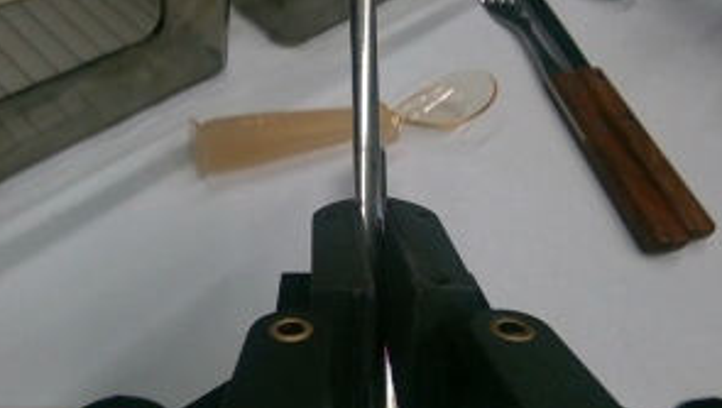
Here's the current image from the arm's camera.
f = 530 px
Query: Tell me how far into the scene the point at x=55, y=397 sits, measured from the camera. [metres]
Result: 0.140m
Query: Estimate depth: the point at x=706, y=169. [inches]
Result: 10.4in
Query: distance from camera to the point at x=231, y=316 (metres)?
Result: 0.165m
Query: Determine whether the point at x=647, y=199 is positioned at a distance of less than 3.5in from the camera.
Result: no
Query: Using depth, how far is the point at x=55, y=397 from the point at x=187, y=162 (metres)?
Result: 0.091m
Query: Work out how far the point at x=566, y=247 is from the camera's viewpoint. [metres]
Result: 0.215m
